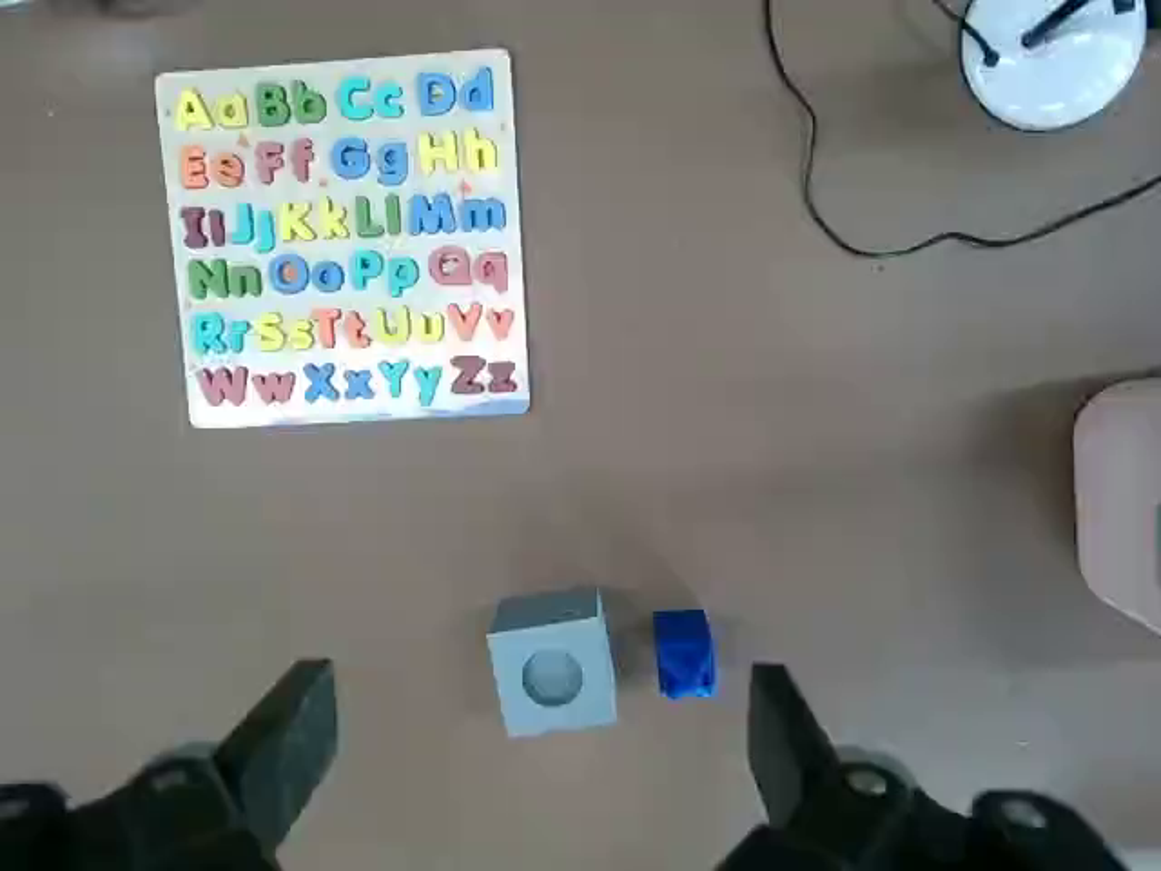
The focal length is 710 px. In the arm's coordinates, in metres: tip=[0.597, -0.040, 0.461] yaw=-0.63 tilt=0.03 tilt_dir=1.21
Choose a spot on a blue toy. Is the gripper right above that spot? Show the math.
Blue toy: pixel (682, 639)
Going straight down, the gripper lands at: (587, 449)
Gap right in the picture: about 0.078 m
Gap up in the picture: about -0.151 m
Picture right, in the arm's axes = (cos(yaw), sin(yaw)) = (cos(-0.63), sin(-0.63)) = (0.808, -0.589)
Picture up, in the arm's axes = (-sin(yaw), cos(yaw)) = (0.589, 0.808)
Move = gap right * picture right + gap up * picture up = 0.078 * (0.808, -0.589) + (-0.151) * (0.589, 0.808) = (-0.026, -0.168) m
Goal = tip + move = (0.597, -0.040) + (-0.026, -0.168) = (0.571, -0.208) m
Distance to move = sqrt((-0.026)^2 + (-0.168)^2) = 0.170 m
Lined up (within 0.02 m)? 0.170 >= 0.02, so no
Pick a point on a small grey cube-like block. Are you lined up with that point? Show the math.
Small grey cube-like block: pixel (550, 652)
Going straight down, the gripper lands at: (587, 449)
Gap right in the picture: about -0.030 m
Gap up in the picture: about -0.159 m
Picture right, in the arm's axes = (cos(yaw), sin(yaw)) = (cos(-0.63), sin(-0.63)) = (0.808, -0.589)
Picture up, in the arm's axes = (-sin(yaw), cos(yaw)) = (0.589, 0.808)
Move = gap right * picture right + gap up * picture up = -0.030 * (0.808, -0.589) + (-0.159) * (0.589, 0.808) = (-0.118, -0.111) m
Goal = tip + move = (0.597, -0.040) + (-0.118, -0.111) = (0.479, -0.151) m
Distance to move = sqrt((-0.118)^2 + (-0.111)^2) = 0.162 m
Lined up (within 0.02 m)? 0.162 >= 0.02, so no
